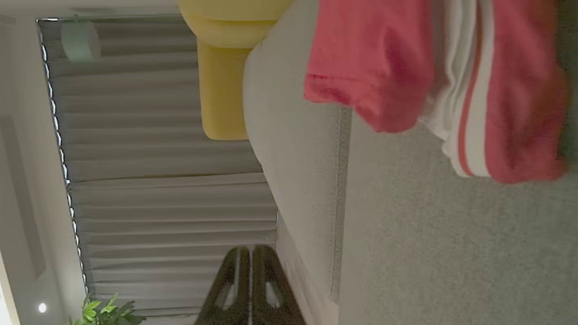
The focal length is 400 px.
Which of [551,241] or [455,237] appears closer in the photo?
[551,241]

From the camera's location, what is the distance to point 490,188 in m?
0.18

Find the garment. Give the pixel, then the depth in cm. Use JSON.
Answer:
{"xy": [374, 27], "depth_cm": 19.0}

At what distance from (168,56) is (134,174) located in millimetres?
1127

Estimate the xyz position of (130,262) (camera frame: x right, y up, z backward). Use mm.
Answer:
(-1636, -1018, -3846)

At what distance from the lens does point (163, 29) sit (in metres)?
3.50

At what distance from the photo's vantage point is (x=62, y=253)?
371.2cm

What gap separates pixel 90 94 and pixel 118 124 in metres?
0.35

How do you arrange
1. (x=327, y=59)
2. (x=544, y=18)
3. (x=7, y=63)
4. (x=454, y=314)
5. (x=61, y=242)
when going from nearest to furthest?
(x=544, y=18), (x=454, y=314), (x=327, y=59), (x=7, y=63), (x=61, y=242)

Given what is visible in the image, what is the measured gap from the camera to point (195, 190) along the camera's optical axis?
3.78m

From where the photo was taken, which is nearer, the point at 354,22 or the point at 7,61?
the point at 354,22

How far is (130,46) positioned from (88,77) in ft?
1.54

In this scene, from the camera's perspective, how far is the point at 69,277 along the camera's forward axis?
3.77m

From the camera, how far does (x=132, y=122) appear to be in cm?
360.2

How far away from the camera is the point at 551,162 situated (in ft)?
0.45

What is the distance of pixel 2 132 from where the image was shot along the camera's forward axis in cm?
310.6

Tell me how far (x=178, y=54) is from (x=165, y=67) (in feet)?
0.55

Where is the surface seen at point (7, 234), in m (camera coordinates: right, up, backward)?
(-2.369, -0.587, -3.030)
